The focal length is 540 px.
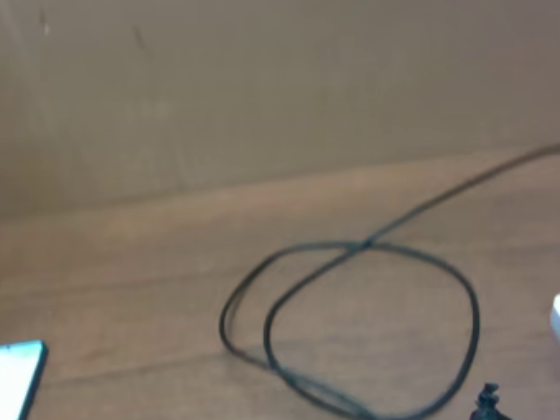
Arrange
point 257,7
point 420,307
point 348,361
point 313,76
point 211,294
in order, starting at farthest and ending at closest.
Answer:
point 313,76, point 257,7, point 211,294, point 420,307, point 348,361

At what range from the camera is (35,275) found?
570 mm

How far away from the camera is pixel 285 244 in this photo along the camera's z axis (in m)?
0.544

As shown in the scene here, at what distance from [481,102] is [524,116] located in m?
0.049

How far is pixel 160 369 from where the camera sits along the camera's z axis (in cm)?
43.2

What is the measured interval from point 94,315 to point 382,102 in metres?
0.377

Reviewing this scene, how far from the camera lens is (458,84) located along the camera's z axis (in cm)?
59.4

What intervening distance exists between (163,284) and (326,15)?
0.314 meters

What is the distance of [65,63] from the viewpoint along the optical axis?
57.9 centimetres

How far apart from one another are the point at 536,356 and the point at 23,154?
1.912 feet

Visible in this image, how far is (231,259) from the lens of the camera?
21.16 inches

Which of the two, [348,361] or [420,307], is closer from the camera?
[348,361]

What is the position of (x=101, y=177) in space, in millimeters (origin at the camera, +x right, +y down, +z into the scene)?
(-227, -42, 658)

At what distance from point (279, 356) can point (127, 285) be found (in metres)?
0.191

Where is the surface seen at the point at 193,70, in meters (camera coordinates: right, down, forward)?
(-0.096, -0.153, 0.585)

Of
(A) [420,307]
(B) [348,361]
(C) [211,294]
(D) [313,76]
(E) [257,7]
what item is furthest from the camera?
(D) [313,76]

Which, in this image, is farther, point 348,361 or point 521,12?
point 521,12

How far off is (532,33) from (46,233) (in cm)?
57.6

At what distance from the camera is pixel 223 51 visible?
574 mm

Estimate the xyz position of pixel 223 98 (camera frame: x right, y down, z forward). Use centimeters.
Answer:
(-6.5, -12.5, 60.1)

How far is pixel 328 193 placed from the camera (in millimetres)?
609

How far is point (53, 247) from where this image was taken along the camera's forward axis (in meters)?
0.609

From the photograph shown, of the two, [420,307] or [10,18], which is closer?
[420,307]
